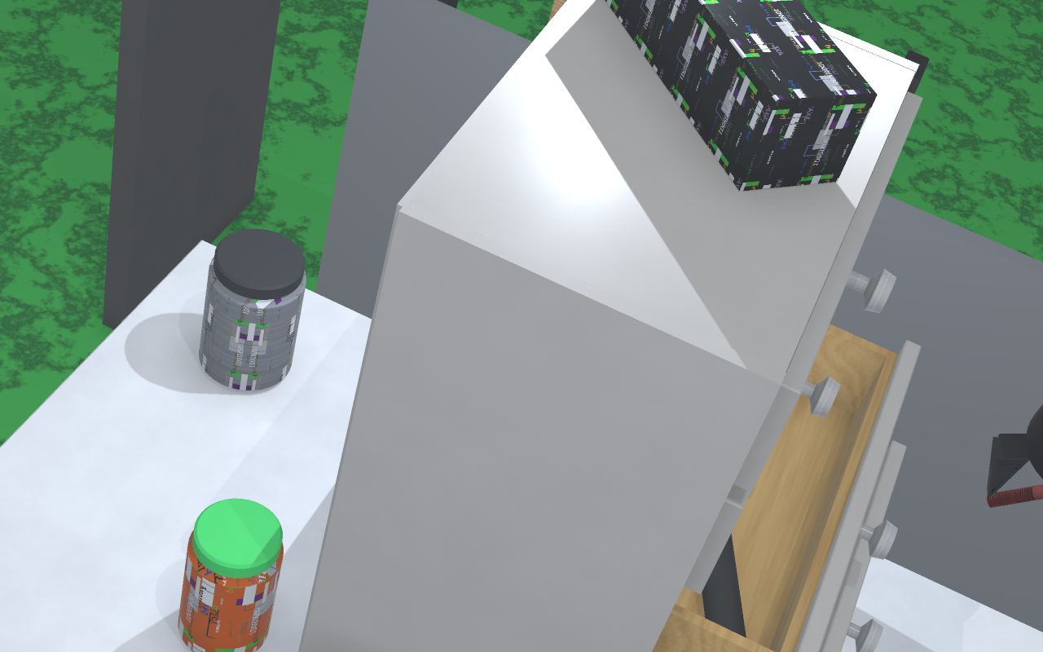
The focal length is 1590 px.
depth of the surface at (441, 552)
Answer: About 39.2 in
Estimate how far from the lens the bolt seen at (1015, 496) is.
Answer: About 50.5 in
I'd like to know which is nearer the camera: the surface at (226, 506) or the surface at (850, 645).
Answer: The surface at (226, 506)
